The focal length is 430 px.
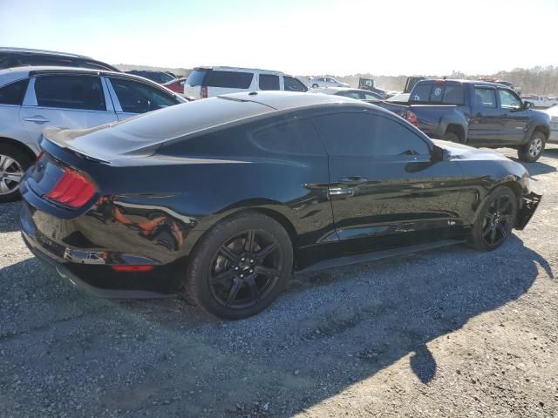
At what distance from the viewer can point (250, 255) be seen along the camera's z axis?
304cm

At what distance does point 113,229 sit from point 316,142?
5.35 ft

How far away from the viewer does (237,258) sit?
298cm

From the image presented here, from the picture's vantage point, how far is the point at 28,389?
2297 mm

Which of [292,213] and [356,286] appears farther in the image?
[356,286]

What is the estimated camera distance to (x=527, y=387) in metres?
2.69

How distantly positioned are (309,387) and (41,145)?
8.18 feet

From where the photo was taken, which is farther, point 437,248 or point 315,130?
point 437,248

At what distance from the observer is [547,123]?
10.6 metres

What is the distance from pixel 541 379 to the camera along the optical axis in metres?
2.77

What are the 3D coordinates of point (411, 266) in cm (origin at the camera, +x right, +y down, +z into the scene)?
(131, 56, 424)

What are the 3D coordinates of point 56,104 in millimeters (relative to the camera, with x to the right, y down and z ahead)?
(-2754, -1288, 5309)

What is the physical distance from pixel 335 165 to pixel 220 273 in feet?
4.01

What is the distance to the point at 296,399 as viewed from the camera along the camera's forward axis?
2.41 metres

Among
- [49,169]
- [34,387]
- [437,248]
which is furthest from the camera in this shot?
[437,248]

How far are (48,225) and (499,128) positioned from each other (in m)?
9.73

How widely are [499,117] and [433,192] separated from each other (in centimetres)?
697

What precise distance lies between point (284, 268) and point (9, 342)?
1835 millimetres

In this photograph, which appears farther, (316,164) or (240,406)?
(316,164)

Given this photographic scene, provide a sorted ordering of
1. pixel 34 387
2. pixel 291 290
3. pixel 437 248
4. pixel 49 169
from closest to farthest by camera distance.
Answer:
pixel 34 387 → pixel 49 169 → pixel 291 290 → pixel 437 248

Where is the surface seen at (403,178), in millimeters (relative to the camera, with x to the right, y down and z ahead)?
(1082, -262, 3738)

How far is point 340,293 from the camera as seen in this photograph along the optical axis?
3625 millimetres

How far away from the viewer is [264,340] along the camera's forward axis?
9.55ft
